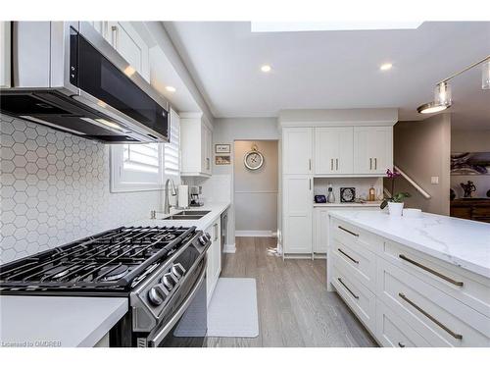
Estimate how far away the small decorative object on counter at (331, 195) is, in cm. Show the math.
Endpoints: (329, 184), (332, 203)
Real span ≈ 33.1 cm
Apparent span = √((332 - 329)² + (203 - 184)²) = 19 px
Focal length ≈ 220 px
Distance = focal length × real span / apparent span = 220 × 33.1 / 19 = 383.3 cm
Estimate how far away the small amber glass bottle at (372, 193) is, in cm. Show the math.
Endpoints: (372, 185), (371, 201)
Real span ≈ 29.3 cm
Apparent span = √((372 - 371)² + (201 - 185)²) = 16 px
Distance = focal length × real span / apparent span = 220 × 29.3 / 16 = 402.9 cm
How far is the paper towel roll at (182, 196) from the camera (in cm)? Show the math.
Endpoints: (183, 184), (183, 208)
Real span ≈ 30.2 cm
Apparent span = 208 - 184 = 24 px
Distance = focal length × real span / apparent span = 220 × 30.2 / 24 = 276.8 cm
